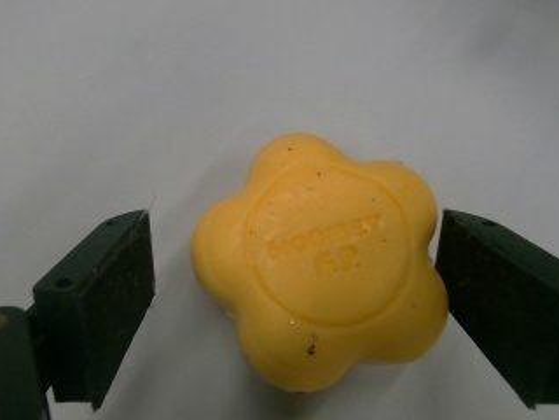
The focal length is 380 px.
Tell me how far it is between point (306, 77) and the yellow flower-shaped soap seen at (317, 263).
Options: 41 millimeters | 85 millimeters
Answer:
85 millimeters
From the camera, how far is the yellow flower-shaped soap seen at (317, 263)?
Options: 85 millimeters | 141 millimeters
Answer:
85 millimeters
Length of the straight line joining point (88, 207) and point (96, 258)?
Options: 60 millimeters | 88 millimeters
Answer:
60 millimeters
